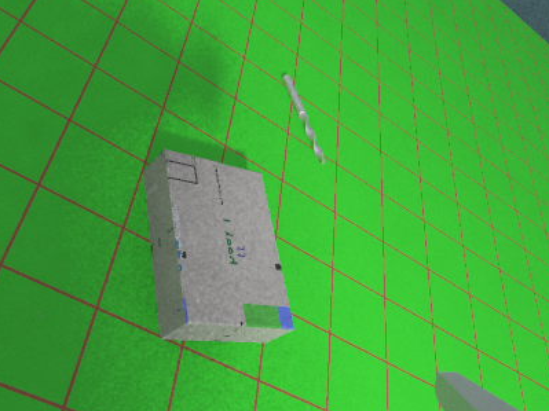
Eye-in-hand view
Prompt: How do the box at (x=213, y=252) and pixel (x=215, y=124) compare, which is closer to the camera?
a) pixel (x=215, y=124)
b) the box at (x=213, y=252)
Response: b

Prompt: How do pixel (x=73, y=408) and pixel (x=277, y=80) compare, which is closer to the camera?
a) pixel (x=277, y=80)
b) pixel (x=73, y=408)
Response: b

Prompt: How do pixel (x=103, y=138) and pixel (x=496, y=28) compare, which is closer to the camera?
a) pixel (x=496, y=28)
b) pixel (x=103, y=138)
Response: b

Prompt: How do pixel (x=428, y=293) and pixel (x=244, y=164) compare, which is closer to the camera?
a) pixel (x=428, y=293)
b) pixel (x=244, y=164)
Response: b

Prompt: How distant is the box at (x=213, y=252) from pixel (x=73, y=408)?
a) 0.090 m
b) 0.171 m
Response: a

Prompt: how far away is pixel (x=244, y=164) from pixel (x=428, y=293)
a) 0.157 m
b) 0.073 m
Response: a

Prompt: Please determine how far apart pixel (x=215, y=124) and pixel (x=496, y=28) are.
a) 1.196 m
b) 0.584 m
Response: b

